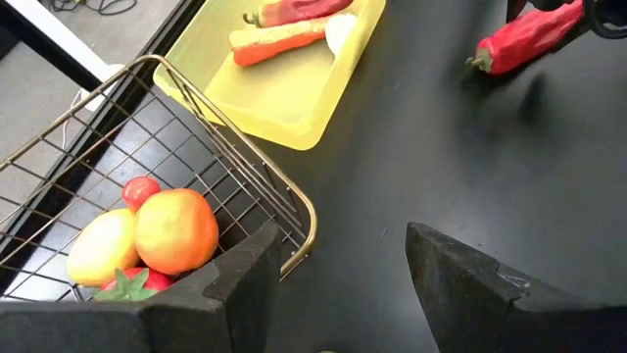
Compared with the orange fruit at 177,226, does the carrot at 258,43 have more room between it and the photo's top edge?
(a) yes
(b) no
b
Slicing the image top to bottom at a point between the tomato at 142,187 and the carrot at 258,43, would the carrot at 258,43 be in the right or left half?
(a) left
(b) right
b
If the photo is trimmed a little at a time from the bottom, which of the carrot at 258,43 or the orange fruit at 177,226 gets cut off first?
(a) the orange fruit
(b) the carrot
a
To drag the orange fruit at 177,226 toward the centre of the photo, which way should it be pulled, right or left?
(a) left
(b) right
b
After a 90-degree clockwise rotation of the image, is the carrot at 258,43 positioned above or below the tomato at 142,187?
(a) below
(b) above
a
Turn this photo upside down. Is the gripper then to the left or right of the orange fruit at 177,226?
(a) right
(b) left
b
